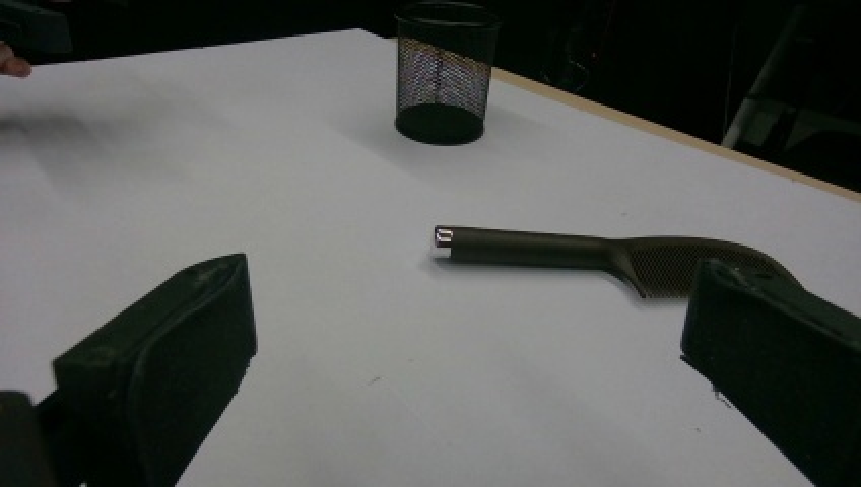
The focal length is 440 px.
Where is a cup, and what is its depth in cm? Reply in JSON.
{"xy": [443, 70], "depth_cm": 34.4}
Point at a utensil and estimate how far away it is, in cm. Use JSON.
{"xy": [569, 248], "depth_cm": 25.0}
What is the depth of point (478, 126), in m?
0.388
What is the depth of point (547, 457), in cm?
17.2
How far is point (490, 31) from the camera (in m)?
0.334
